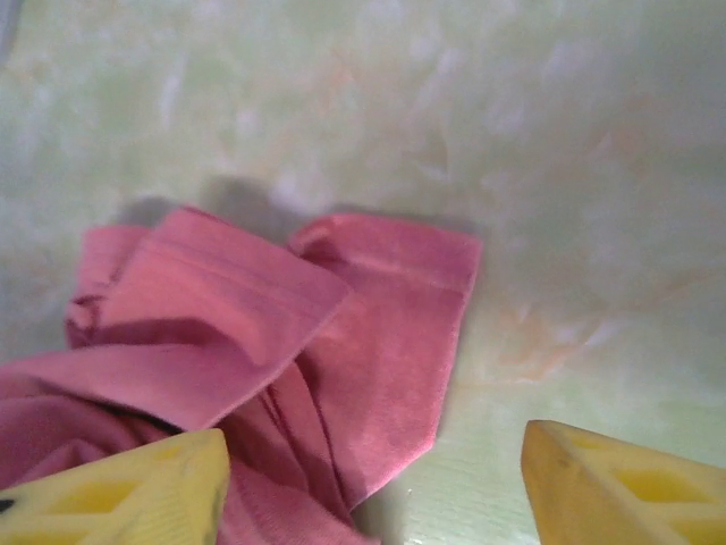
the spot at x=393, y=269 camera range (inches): 6.5
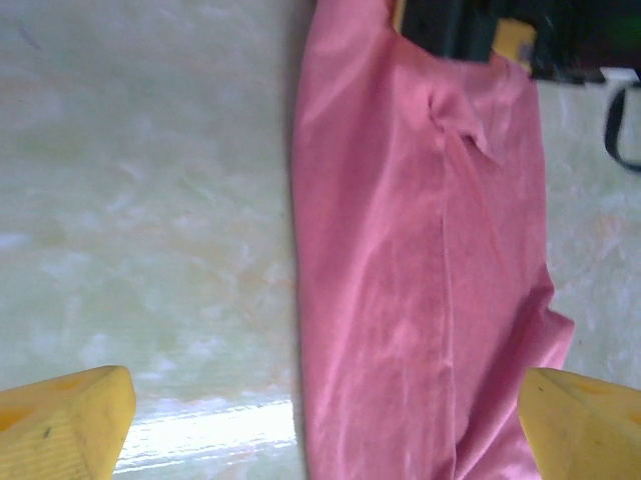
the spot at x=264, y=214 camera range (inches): 8.6
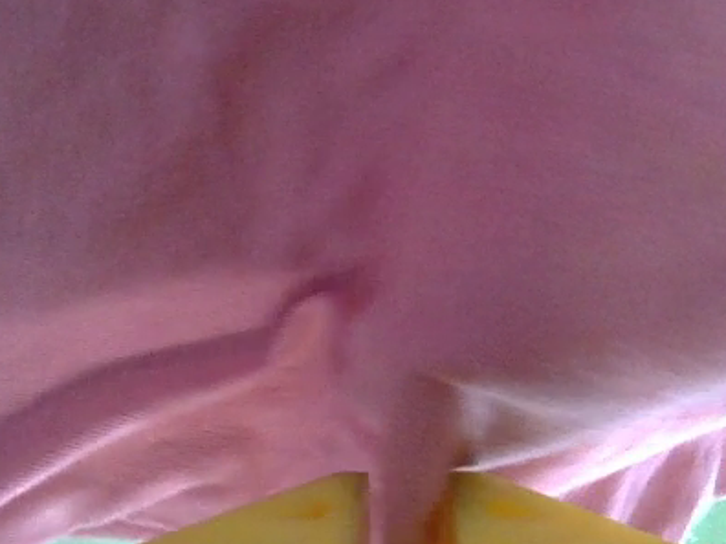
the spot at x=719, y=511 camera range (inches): 6.6
